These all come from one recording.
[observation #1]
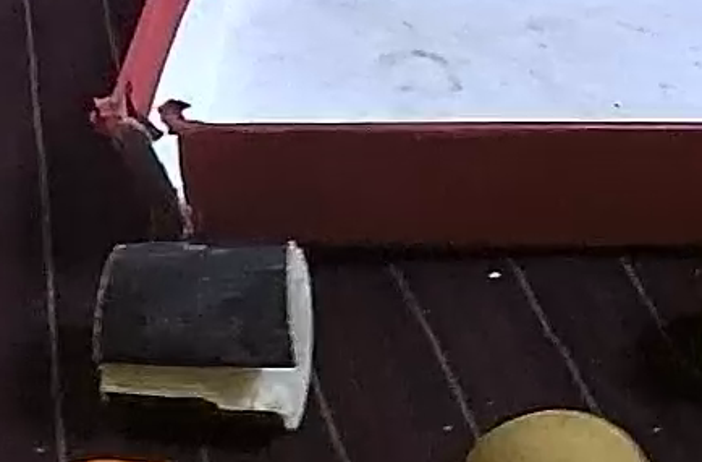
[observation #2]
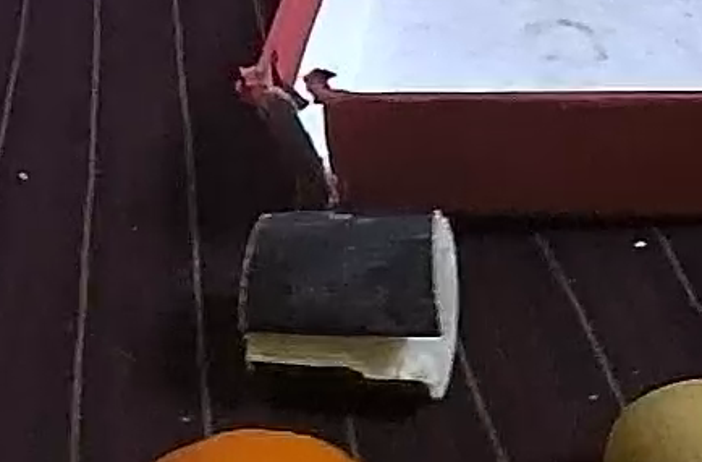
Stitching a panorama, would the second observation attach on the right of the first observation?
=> No
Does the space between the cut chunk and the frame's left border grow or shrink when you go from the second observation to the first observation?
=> Shrink
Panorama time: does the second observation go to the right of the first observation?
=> No
